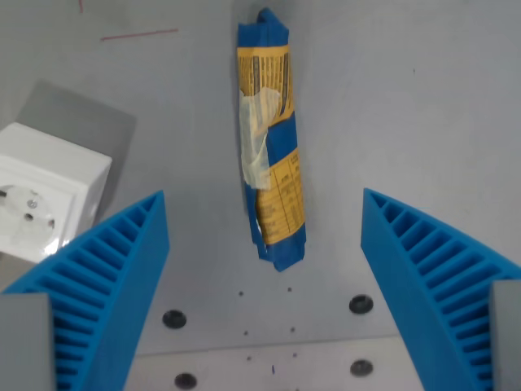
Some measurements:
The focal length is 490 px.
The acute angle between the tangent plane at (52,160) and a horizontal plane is 88 degrees.
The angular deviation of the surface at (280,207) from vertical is 55 degrees.
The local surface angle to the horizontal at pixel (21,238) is 41 degrees.
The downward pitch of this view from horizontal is 67 degrees.
